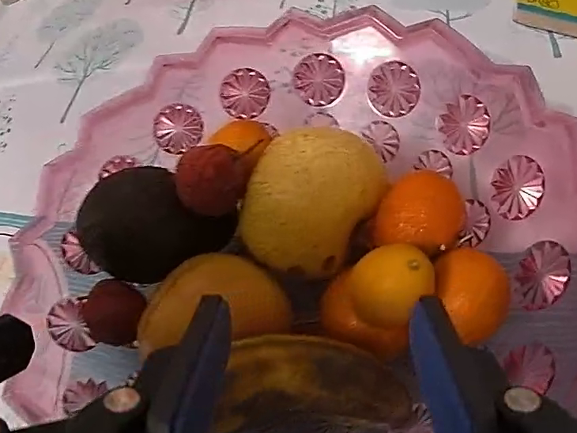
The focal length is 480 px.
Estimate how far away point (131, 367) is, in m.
0.21
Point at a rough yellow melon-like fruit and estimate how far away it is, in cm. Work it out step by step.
Location: (311, 195)
Opposite edges: (254, 168), (359, 229)
Apparent size = sqrt((359 - 254)^2 + (229 - 168)^2) = 121 px
Real size ≈ 5.2 cm
Distance from the camera = focal length * real size / apparent size = 480 * 5.2 / 121 = 20.6 cm
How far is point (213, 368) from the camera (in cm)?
9.4
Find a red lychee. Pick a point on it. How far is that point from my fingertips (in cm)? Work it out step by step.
Where the fingertips would meet: pixel (323, 313), depth ≈ 12.9 cm
Red lychee: pixel (208, 179), depth ≈ 20.4 cm
Ahead = object depth - fingertip depth = 20.4 - 12.9 = 7.5 cm
Right of the fingertips ≈ -4.9 cm
Down from the fingertips ≈ -3.7 cm
Distance = sqrt(ahead^2 + right^2 + down^2) = sqrt(7.5^2 + (-4.9)^2 + (-3.7)^2) = 9.7 cm
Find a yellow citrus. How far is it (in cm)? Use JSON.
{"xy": [390, 286], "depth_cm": 16.9}
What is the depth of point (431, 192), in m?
0.20
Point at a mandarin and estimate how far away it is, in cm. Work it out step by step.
Location: (417, 210)
Opposite edges: (378, 206), (465, 217)
Apparent size = sqrt((465 - 378)^2 + (217 - 206)^2) = 88 px
Real size ≈ 3.7 cm
Distance from the camera = focal length * real size / apparent size = 480 * 3.7 / 88 = 20.2 cm
